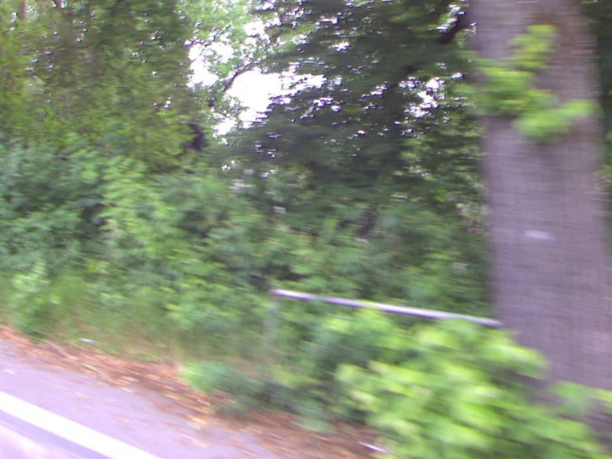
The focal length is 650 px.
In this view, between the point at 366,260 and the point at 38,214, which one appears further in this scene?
the point at 38,214

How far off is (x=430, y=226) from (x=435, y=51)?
132 centimetres

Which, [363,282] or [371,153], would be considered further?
[371,153]

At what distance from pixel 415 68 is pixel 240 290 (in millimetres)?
2221

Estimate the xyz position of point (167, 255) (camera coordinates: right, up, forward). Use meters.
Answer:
(-1.12, -0.20, 5.18)

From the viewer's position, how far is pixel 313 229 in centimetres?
598

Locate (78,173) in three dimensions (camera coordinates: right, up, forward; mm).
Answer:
(-2368, 553, 6541)

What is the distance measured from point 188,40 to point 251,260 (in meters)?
4.15

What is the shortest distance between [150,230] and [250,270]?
0.91 meters

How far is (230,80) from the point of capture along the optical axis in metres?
29.7

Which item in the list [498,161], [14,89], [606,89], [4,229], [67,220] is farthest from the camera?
[14,89]

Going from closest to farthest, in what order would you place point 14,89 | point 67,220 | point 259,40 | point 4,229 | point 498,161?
point 498,161
point 259,40
point 67,220
point 4,229
point 14,89

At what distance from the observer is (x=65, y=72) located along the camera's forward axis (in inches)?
312

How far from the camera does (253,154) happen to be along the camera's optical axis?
266 inches

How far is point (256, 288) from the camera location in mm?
5448

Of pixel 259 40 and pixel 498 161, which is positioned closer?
pixel 498 161

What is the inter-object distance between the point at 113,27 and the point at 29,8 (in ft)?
23.9

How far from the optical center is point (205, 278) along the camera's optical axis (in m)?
5.12

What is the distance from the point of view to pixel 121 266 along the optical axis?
583 centimetres

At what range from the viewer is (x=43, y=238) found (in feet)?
19.8

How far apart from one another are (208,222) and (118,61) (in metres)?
2.90

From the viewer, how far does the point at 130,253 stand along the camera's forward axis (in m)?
5.57

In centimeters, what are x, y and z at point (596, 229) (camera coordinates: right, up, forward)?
(142, 0, 335)
